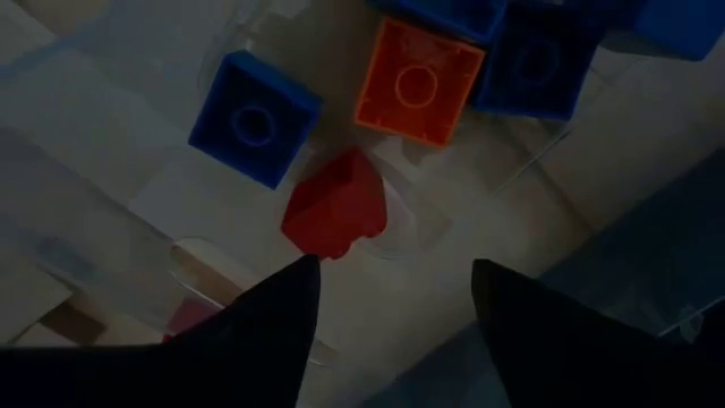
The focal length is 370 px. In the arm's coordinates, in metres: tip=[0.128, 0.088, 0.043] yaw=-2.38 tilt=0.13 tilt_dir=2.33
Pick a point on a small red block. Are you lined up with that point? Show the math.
Small red block: at (334, 206)
Going straight down, the gripper lands at: (391, 196)
Gap right in the image ≈ -0.021 m
Gap up in the image ≈ 0.010 m (as if seen from straight overhead; perspective puts the point's pixel below the landing spot)
Image right, in the arm's axes = (cos(yaw), sin(yaw)) = (cos(-2.38), sin(-2.38)) = (-0.724, -0.690)
Image up, in the arm's axes = (-sin(yaw), cos(yaw)) = (0.690, -0.724)
Move = gap right * image right + gap up * image up = -0.021 * (-0.724, -0.690) + 0.010 * (0.690, -0.724) = (0.022, 0.007) m
New position = tip + move = (0.128, 0.088) + (0.022, 0.007) = (0.150, 0.095) m
Distance to move = sqrt(0.022^2 + 0.007^2) = 0.023 m
Lined up (within 0.02 m)? 0.023 >= 0.02, so no
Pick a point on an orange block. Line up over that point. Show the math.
Orange block: at (420, 79)
Going straight down, the gripper lands at: (391, 196)
Gap right in the image ≈ 0.006 m
Gap up in the image ≈ 0.048 m
Image right, in the arm's axes = (cos(yaw), sin(yaw)) = (cos(-2.38), sin(-2.38)) = (-0.724, -0.690)
Image up, in the arm's axes = (-sin(yaw), cos(yaw)) = (0.690, -0.724)
Move = gap right * image right + gap up * image up = 0.006 * (-0.724, -0.690) + 0.048 * (0.690, -0.724) = (0.029, -0.039) m
New position = tip + move = (0.128, 0.088) + (0.029, -0.039) = (0.157, 0.049) m
Distance to move = sqrt(0.029^2 + (-0.039)^2) = 0.049 m
Lined up to begin with (within 0.02 m)? 0.049 >= 0.02, so no
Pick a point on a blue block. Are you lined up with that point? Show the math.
Blue block: at (254, 117)
Going straight down, the gripper lands at: (391, 196)
Gap right in the image ≈ -0.047 m
Gap up in the image ≈ 0.036 m
Image right, in the arm's axes = (cos(yaw), sin(yaw)) = (cos(-2.38), sin(-2.38)) = (-0.724, -0.690)
Image up, in the arm's axes = (-sin(yaw), cos(yaw)) = (0.690, -0.724)
Move = gap right * image right + gap up * image up = -0.047 * (-0.724, -0.690) + 0.036 * (0.690, -0.724) = (0.059, 0.006) m
New position = tip + move = (0.128, 0.088) + (0.059, 0.006) = (0.187, 0.094) m
Distance to move = sqrt(0.059^2 + 0.006^2) = 0.059 m
Lined up (within 0.02 m)? 0.059 >= 0.02, so no
